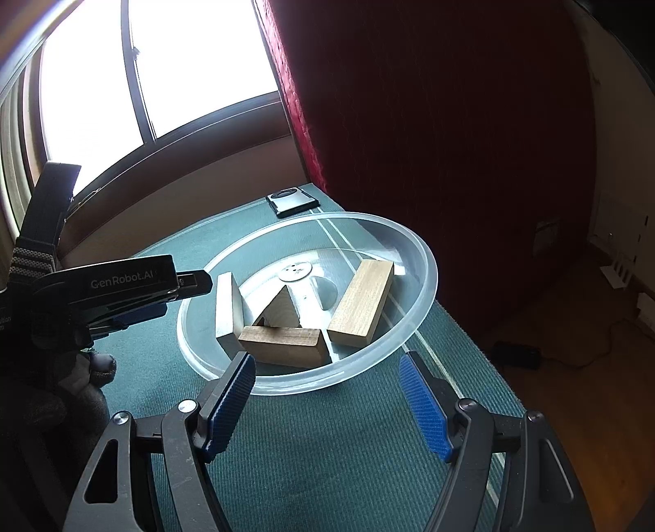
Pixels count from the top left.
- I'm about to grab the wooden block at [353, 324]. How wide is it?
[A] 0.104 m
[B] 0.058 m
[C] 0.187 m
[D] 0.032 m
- D
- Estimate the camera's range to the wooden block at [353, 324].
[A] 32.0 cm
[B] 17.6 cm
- B
